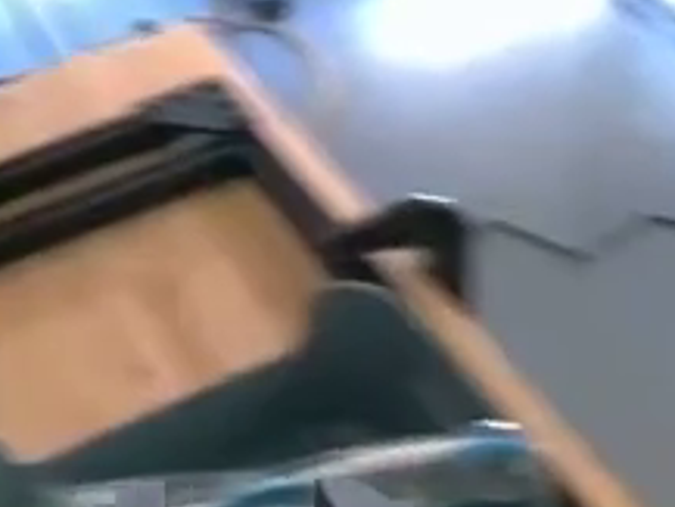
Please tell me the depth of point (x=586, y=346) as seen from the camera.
About 165.0 cm.
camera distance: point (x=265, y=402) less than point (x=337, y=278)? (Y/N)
Y.
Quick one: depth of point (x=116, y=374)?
About 50.1 cm.
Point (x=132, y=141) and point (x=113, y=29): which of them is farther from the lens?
Point (x=113, y=29).
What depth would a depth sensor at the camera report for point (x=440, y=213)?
About 52.5 cm.
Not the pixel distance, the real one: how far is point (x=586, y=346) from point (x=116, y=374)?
About 125.3 cm.
